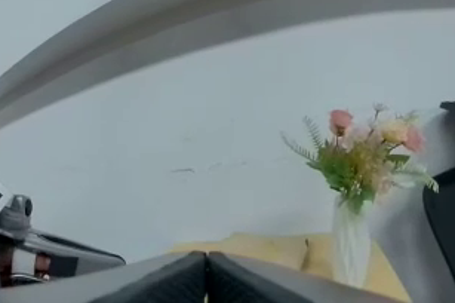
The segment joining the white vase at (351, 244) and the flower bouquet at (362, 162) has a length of 158 mm.
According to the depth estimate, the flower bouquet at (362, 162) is 289 mm from the camera.
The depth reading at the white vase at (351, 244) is 332 mm.
